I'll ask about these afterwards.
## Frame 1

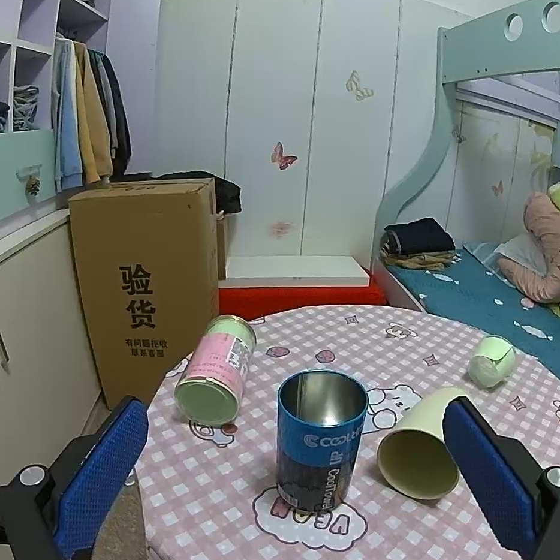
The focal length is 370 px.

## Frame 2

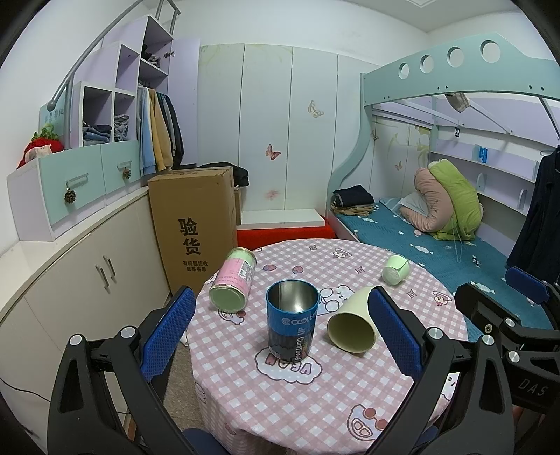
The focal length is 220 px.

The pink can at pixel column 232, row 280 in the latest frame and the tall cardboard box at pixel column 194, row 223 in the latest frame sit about 83.8 centimetres from each other.
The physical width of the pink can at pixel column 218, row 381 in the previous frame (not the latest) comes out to 6.4 centimetres.
